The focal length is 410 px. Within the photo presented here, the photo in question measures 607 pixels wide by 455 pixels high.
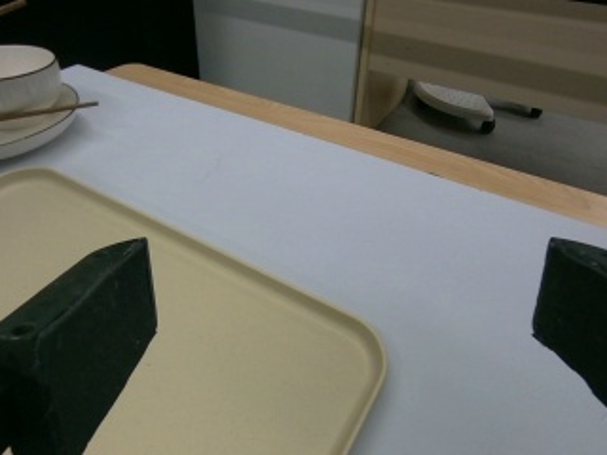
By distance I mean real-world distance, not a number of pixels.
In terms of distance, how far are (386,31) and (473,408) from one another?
1.34 metres

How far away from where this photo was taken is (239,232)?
0.34 m

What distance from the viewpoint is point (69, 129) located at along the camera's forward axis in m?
0.47

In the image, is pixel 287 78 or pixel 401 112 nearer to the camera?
pixel 287 78

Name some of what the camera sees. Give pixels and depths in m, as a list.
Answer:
- beige tray [188, 311]: 0.277 m

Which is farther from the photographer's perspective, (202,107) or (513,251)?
(202,107)

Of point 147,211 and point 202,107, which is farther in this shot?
point 202,107

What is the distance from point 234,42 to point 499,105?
1.25m

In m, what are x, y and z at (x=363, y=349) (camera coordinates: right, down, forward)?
(0.037, 0.076, 0.256)

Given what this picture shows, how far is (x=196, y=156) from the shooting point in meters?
0.43

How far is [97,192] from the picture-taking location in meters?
0.36

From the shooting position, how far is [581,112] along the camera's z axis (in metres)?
1.19

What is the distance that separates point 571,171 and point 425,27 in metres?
0.78

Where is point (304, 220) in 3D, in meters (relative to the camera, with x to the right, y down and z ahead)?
(0.001, -0.006, 0.357)

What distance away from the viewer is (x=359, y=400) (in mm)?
232

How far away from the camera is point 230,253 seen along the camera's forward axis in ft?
1.00

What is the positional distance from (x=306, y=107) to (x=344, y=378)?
150.3cm

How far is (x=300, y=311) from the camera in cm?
27.8
